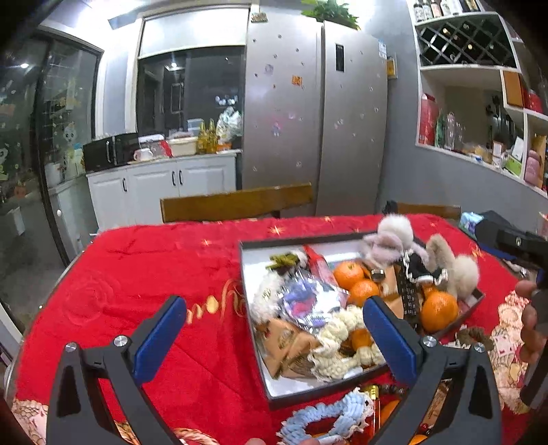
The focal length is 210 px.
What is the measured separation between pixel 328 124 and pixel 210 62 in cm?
132.9

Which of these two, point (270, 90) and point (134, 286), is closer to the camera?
point (134, 286)

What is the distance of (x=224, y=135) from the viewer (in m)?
1.479

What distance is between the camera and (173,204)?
0.532 metres

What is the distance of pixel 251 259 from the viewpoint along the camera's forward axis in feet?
0.934

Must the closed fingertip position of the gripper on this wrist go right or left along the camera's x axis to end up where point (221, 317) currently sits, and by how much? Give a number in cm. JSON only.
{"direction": "left", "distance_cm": 5.8}

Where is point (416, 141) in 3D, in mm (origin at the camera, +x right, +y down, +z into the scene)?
(833, -546, 931)

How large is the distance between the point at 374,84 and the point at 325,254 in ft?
4.208

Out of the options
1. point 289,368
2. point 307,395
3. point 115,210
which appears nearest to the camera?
point 307,395

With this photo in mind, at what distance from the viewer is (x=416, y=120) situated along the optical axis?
88.8 centimetres

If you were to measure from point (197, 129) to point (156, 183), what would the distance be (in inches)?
21.67

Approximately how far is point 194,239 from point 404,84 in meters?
1.449

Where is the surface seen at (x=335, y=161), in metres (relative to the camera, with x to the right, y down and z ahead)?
(0.364, -0.439, 1.159)

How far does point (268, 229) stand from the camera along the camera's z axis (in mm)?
412

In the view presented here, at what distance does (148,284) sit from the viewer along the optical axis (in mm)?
247

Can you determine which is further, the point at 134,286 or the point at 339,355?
the point at 134,286

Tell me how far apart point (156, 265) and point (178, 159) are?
52.59 inches

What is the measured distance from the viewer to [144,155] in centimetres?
135.9

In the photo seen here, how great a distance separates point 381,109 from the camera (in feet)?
3.408

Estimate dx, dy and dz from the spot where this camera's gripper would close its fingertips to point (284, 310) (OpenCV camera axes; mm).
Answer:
(10, 36, 55)

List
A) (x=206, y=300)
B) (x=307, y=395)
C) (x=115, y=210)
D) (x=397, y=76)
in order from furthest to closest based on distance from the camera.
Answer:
(x=115, y=210) → (x=397, y=76) → (x=206, y=300) → (x=307, y=395)

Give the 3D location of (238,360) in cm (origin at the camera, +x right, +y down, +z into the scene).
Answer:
(-3.3, 11.8, 16.9)

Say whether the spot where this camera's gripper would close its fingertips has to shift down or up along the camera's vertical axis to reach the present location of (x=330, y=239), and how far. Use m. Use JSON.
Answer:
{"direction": "up", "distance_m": 0.028}

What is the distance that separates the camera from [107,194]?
1.304 metres

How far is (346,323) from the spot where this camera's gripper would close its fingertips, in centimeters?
6.2

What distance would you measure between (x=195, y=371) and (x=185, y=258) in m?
0.194

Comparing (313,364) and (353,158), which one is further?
(353,158)
